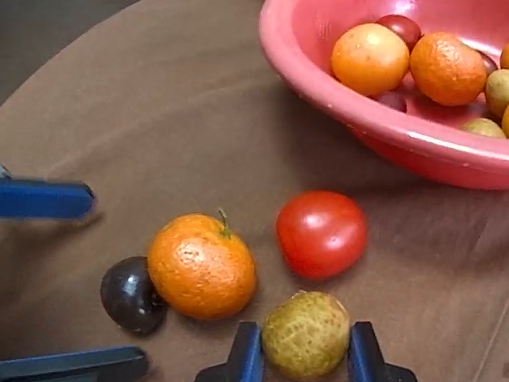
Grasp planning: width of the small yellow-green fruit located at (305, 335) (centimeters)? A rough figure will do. Around 3 cm
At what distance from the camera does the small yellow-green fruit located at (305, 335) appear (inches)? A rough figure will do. Around 4 in
